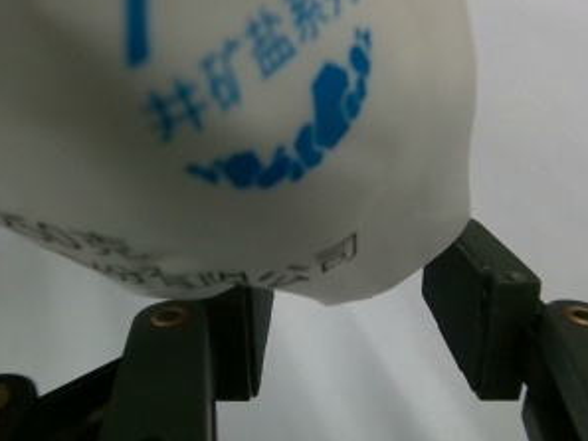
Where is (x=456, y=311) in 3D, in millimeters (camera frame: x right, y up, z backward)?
(32, -18, -84)

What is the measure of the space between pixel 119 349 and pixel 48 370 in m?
0.035

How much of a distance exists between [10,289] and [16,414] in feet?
0.716

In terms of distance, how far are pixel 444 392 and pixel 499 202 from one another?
0.296ft

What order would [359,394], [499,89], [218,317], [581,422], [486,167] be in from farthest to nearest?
[499,89], [486,167], [359,394], [218,317], [581,422]

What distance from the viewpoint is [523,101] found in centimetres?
22.6

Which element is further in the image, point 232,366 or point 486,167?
point 486,167

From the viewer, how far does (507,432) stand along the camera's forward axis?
134mm

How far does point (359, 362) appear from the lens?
16.1cm

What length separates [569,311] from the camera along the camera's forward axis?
6.7 centimetres

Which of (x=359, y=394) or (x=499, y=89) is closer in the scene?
(x=359, y=394)

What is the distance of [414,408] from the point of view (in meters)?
0.146

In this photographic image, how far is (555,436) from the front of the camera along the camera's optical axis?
0.202 ft

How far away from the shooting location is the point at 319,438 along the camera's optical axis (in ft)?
0.487

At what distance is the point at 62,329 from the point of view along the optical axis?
21.1 centimetres

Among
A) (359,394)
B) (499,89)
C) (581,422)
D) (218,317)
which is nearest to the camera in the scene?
(581,422)

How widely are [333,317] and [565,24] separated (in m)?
0.239

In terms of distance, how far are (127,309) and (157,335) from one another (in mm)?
155

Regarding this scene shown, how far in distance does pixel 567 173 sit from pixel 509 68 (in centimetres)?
8.9

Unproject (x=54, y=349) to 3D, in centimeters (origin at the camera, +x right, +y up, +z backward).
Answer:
(-11.2, -6.0, -20.5)

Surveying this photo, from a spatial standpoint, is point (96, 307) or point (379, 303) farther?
point (96, 307)

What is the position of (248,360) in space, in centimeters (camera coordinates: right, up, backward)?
(-0.8, -2.4, -7.5)

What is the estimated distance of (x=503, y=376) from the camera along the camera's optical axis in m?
0.074
